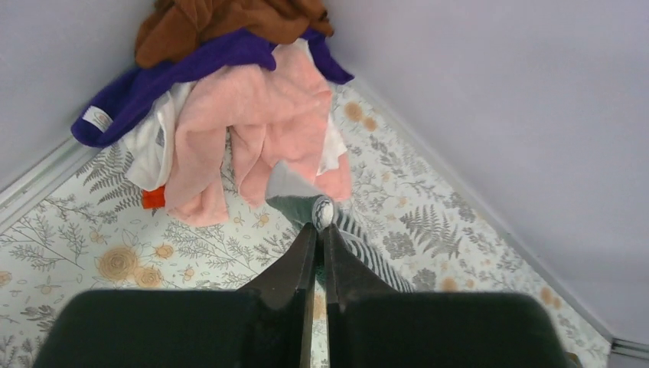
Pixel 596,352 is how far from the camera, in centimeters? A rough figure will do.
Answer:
Roughly 79 cm.
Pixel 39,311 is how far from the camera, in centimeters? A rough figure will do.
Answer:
Roughly 38 cm.
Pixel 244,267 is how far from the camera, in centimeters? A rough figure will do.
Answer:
Roughly 49 cm.
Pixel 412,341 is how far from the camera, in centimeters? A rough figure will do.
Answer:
Roughly 3 cm.
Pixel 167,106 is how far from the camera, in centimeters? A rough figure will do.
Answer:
Roughly 39 cm.
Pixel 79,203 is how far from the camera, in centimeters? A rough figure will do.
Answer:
Roughly 42 cm.
